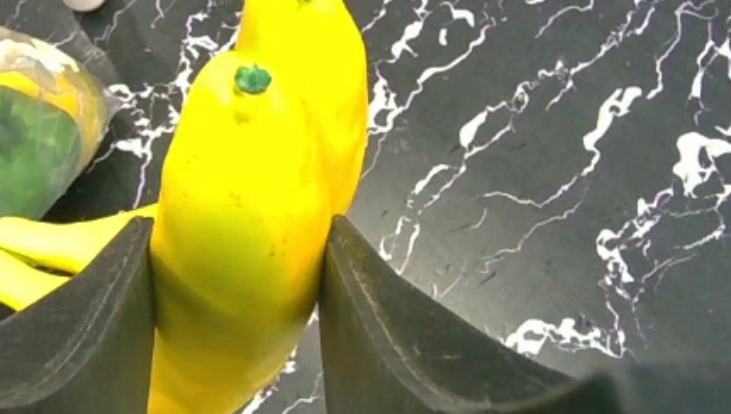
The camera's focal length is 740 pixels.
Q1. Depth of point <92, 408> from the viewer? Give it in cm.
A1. Point <92, 408> sits about 7.6cm away.

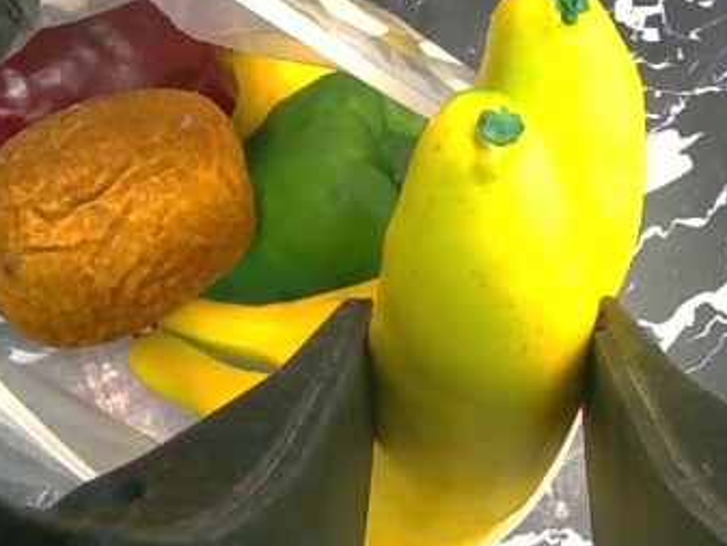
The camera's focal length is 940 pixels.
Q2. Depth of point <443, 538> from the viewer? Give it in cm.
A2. Point <443, 538> sits about 15.3cm away.

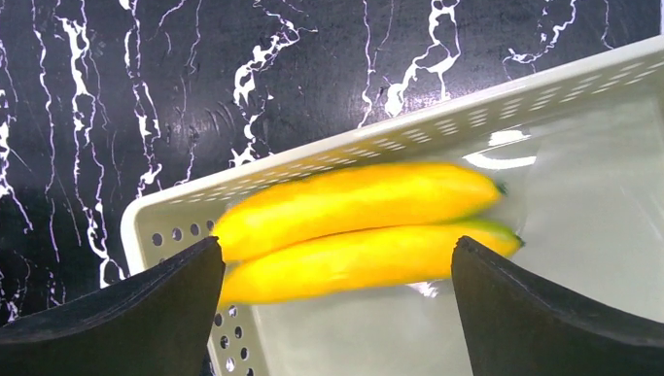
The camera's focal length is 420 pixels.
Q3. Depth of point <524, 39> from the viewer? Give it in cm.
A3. Point <524, 39> sits about 23.4cm away.

